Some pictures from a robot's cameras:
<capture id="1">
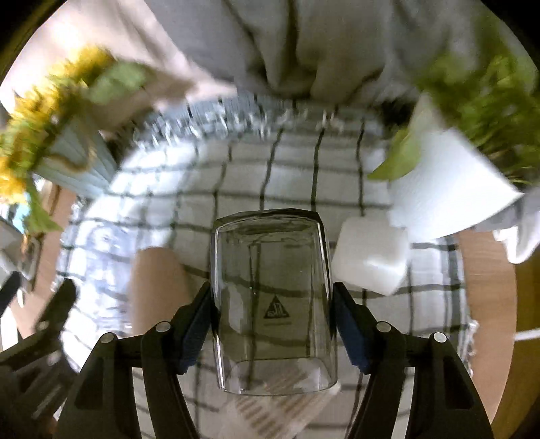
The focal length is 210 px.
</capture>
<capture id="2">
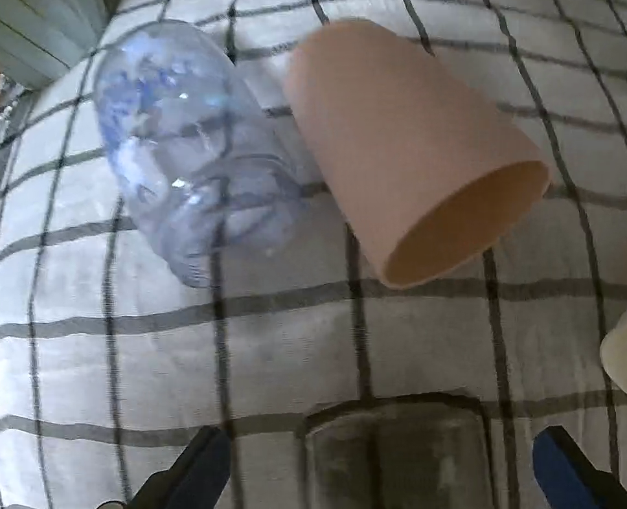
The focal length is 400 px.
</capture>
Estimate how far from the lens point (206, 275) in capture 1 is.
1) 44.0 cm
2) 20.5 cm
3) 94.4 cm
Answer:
2
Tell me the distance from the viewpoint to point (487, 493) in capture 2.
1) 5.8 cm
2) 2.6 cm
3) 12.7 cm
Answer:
3
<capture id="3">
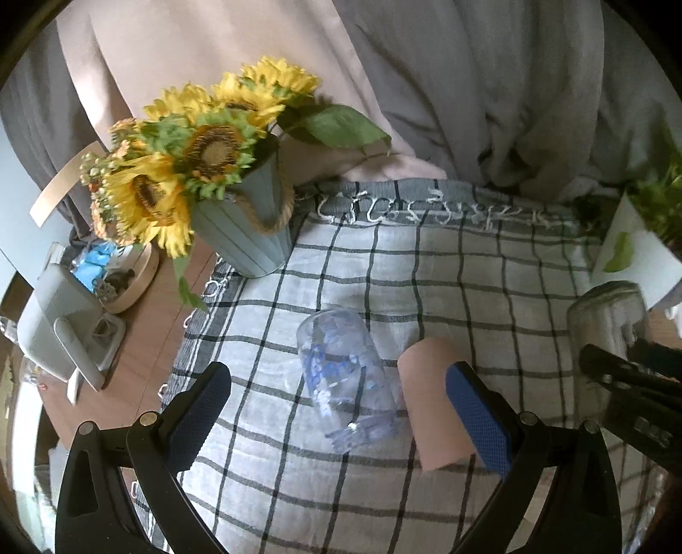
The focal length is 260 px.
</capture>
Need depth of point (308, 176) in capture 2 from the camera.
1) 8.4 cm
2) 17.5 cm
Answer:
2
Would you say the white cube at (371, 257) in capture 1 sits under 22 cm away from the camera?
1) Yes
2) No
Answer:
1
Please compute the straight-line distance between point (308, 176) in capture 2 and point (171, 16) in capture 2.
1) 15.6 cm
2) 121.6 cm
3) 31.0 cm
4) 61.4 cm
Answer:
1
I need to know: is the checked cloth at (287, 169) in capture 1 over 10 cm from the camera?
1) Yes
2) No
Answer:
1
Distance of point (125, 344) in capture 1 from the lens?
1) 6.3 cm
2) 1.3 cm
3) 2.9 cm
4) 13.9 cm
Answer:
1
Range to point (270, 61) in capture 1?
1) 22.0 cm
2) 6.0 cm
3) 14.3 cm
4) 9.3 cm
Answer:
1
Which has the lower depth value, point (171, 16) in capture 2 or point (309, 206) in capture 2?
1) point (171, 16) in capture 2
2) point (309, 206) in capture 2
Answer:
2
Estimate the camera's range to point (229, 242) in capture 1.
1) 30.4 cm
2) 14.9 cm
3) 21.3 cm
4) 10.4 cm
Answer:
4
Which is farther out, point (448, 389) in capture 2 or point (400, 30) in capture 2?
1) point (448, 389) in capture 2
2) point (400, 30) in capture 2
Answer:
2
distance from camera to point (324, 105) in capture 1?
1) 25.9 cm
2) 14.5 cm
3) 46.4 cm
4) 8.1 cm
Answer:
1
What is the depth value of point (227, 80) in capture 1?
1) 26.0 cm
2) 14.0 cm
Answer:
1
